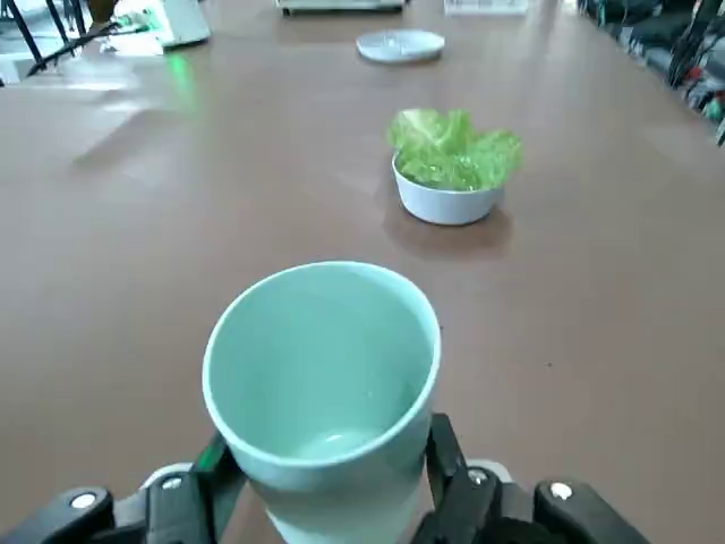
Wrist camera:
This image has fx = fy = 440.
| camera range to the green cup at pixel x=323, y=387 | 171 mm |
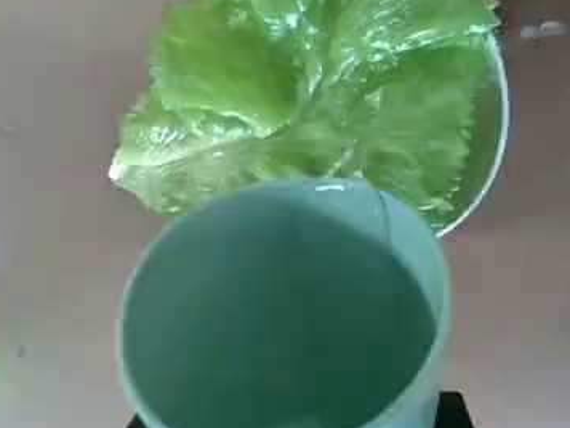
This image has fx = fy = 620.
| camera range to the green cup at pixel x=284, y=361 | 176 mm |
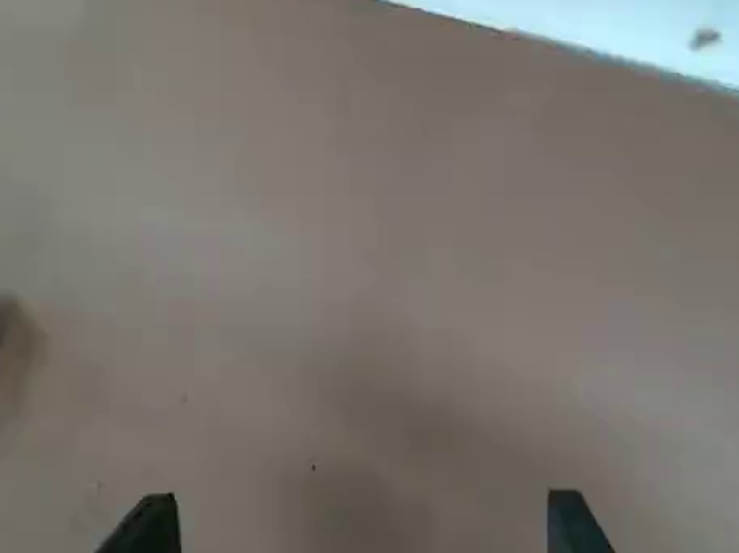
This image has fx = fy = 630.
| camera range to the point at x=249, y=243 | 435 mm |
